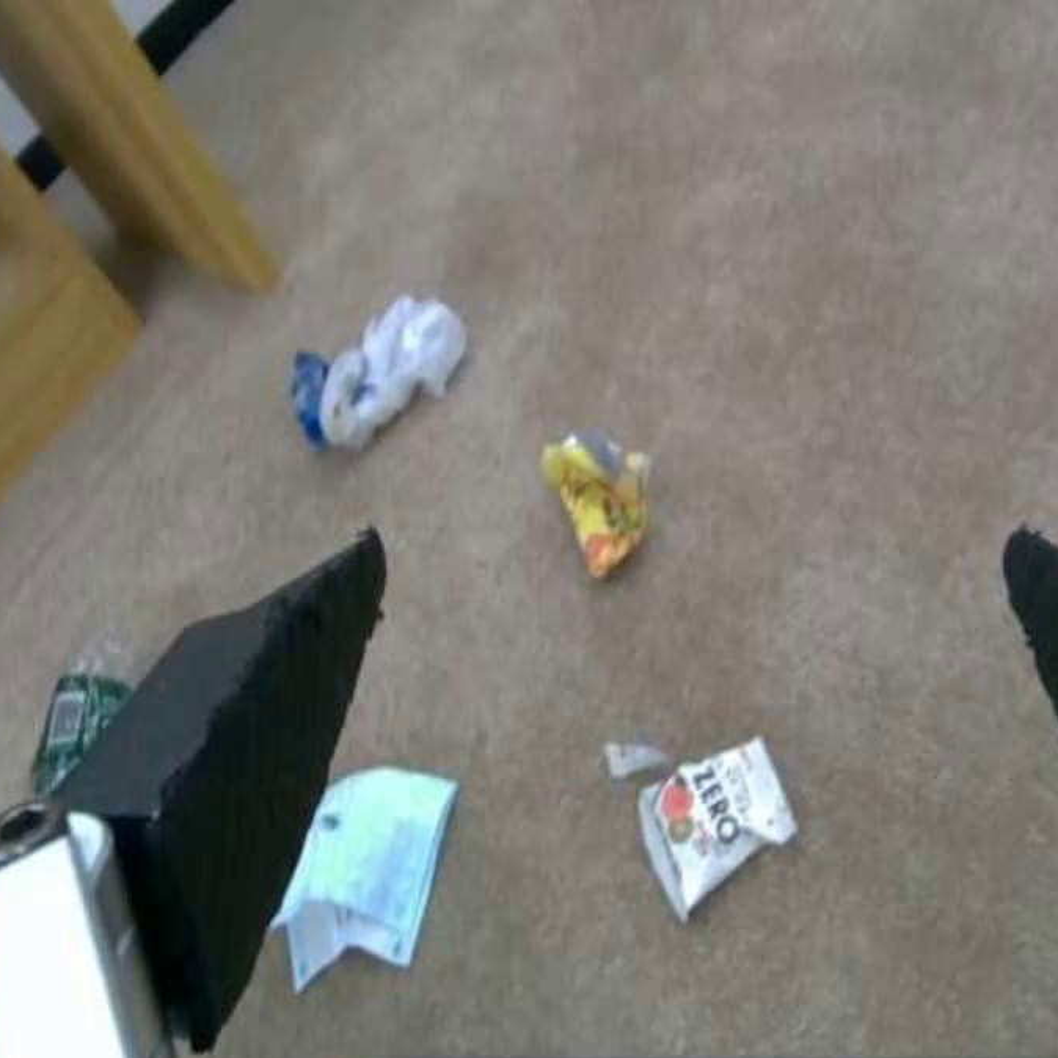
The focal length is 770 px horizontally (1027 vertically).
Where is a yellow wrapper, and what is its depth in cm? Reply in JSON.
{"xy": [603, 504], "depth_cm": 51.6}
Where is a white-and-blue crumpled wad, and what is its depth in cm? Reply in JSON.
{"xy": [377, 369], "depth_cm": 62.6}
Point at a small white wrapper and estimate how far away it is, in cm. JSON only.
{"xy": [713, 813], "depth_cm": 40.3}
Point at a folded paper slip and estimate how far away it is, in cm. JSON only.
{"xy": [371, 870], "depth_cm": 44.8}
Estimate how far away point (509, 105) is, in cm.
82.9
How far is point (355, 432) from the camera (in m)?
0.63
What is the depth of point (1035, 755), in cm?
38.2
